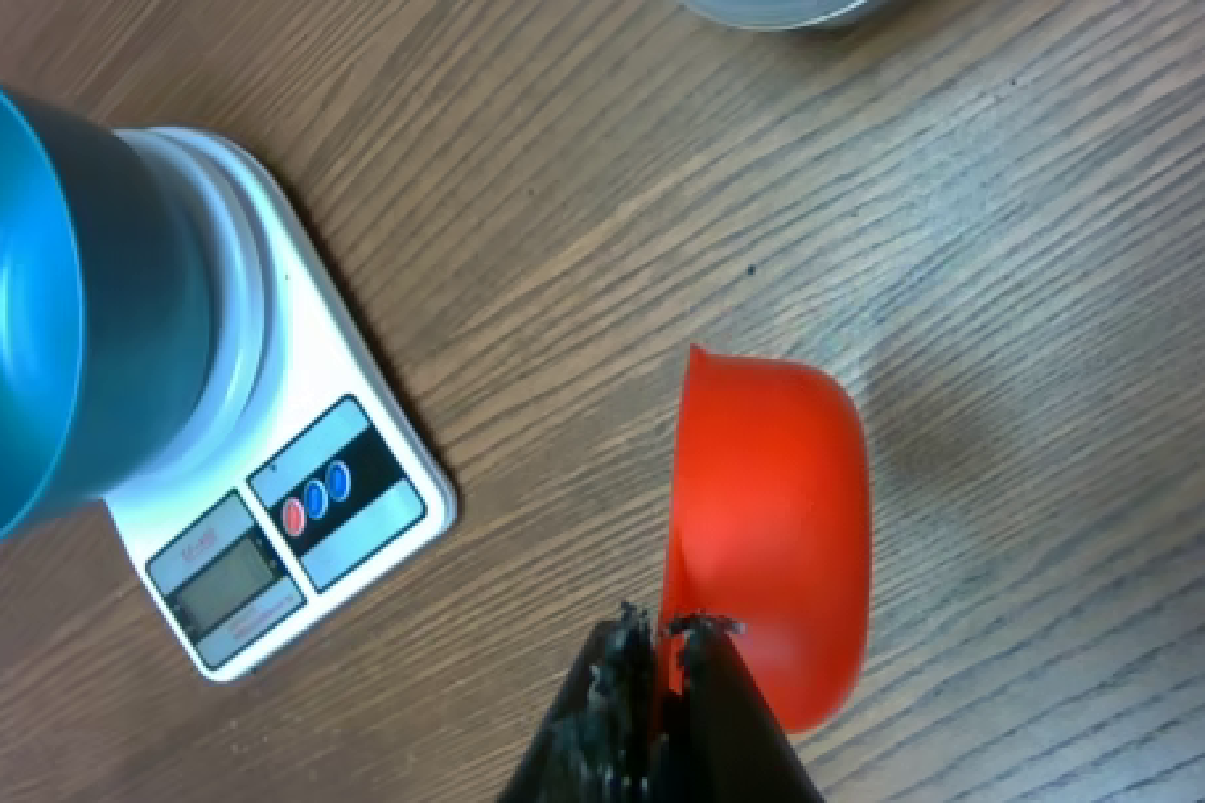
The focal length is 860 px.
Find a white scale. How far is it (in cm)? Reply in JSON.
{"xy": [294, 495], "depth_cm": 33.9}
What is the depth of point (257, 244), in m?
0.334
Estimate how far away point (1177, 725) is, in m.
0.244
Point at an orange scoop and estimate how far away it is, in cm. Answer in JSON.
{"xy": [799, 487], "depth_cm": 12.9}
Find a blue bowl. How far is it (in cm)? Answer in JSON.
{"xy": [30, 305], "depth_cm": 36.2}
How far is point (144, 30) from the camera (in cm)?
39.3
